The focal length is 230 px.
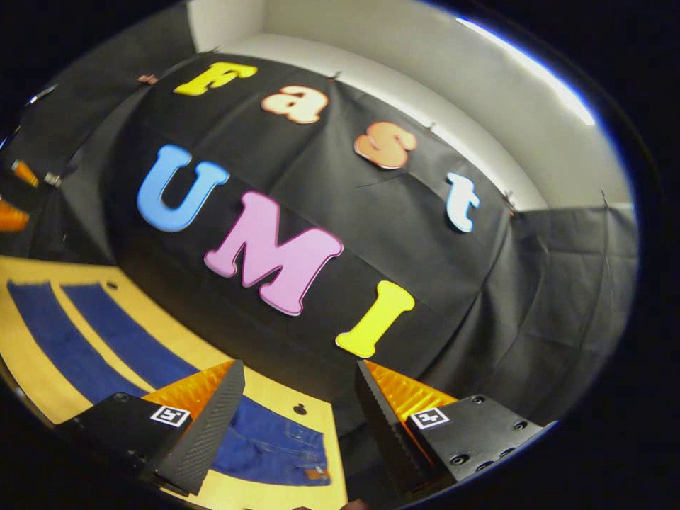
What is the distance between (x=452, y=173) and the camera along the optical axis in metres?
0.90

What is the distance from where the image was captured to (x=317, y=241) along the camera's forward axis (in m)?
0.70

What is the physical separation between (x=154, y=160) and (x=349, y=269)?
2.623ft

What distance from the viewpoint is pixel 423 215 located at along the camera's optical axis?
0.83 meters

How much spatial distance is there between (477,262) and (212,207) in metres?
1.09

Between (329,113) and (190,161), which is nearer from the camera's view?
(190,161)

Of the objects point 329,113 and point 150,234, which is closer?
point 150,234

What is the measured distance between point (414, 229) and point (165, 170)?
35.77 inches

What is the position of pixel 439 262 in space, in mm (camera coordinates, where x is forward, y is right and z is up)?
(852, 402, -31)

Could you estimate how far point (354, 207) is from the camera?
75.5cm

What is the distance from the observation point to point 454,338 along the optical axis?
0.83 meters

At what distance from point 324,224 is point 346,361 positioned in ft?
1.80

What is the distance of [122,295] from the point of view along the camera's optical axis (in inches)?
21.93

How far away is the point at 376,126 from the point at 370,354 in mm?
1016

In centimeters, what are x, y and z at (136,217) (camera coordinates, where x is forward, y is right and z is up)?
(52.9, -67.6, 15.4)

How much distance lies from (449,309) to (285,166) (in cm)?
86.5

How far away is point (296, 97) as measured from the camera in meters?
0.69

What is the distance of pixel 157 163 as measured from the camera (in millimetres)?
518

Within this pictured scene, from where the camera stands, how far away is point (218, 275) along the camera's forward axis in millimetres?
638

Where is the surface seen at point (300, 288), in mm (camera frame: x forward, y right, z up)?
(691, -120, -119)
